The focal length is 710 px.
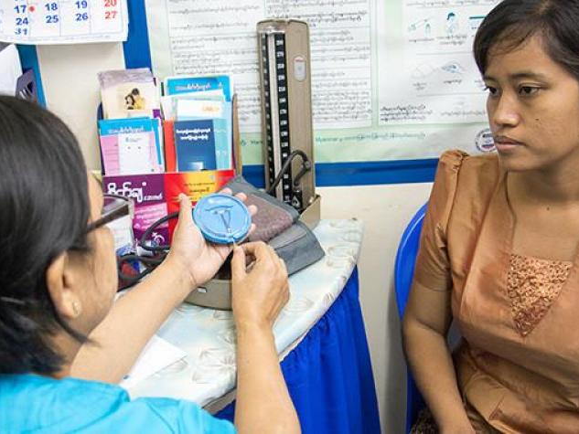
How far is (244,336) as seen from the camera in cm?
110

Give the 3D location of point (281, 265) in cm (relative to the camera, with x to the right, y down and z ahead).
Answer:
(-1, 8, 122)

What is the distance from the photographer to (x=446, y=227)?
1.32 m

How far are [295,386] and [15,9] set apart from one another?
1020mm

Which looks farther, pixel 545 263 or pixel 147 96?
pixel 147 96

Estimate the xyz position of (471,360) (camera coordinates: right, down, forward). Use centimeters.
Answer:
(35, 28, 138)

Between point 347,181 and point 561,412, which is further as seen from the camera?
point 347,181

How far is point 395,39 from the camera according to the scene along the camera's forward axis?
1.55 meters

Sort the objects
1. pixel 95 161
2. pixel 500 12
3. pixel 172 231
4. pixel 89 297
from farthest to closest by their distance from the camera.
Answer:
1. pixel 95 161
2. pixel 172 231
3. pixel 500 12
4. pixel 89 297

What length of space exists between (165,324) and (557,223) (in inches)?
27.3

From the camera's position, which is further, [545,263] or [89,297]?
[545,263]

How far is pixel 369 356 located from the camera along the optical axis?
1.66 metres

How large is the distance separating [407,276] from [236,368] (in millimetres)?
557

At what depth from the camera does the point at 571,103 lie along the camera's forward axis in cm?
111

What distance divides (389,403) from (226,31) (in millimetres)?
1044

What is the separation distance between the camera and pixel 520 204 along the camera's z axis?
1269mm

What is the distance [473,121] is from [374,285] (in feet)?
1.53

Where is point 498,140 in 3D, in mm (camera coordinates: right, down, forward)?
(340, -125, 1174)

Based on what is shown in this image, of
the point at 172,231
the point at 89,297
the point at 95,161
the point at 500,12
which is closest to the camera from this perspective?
the point at 89,297

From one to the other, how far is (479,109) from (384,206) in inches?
12.2

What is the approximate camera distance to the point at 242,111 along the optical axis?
1633 millimetres

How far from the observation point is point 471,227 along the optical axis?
4.27ft

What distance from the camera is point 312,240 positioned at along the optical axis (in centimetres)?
138
